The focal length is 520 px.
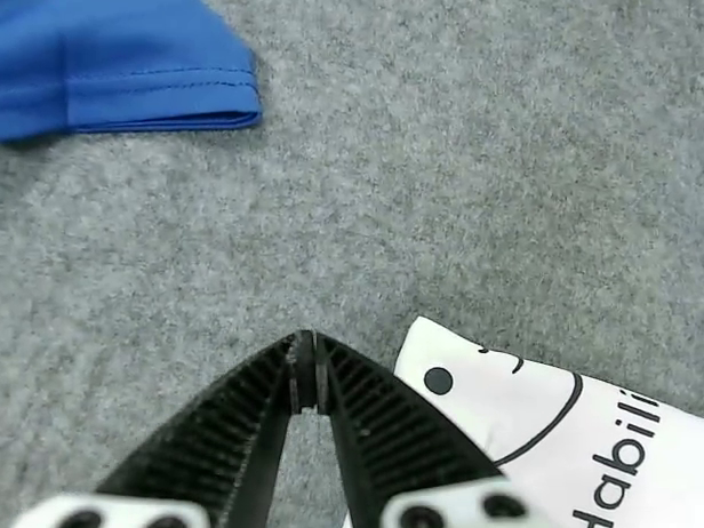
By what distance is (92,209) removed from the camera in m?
0.191

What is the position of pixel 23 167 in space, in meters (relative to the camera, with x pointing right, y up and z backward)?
(-0.121, 0.036, -0.188)

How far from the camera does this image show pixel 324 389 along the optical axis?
0.115 m

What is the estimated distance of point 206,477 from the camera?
0.082m

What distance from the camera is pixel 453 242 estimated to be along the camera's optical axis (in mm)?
217

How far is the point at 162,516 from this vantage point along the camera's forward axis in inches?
2.85

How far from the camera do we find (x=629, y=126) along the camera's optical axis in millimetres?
240

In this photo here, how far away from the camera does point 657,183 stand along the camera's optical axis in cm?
23.8

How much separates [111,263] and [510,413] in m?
0.159

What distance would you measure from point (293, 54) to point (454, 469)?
0.588ft

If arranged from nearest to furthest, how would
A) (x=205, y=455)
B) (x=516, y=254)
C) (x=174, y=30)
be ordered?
(x=205, y=455) → (x=174, y=30) → (x=516, y=254)

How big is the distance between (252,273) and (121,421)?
6.9 centimetres

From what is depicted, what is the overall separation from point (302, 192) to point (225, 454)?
134 millimetres

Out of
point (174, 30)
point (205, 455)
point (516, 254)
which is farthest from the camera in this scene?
point (516, 254)

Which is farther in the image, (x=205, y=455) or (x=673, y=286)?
(x=673, y=286)

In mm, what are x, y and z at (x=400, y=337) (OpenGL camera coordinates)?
(19, -29, -206)

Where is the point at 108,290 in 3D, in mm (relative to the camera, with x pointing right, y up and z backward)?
(-89, -10, -188)

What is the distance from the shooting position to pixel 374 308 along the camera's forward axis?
0.206m

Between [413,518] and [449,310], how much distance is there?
0.468 feet

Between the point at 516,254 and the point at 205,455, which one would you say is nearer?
the point at 205,455

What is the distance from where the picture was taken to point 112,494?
7.7cm

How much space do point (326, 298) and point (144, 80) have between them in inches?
4.10

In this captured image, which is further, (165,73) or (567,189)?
(567,189)
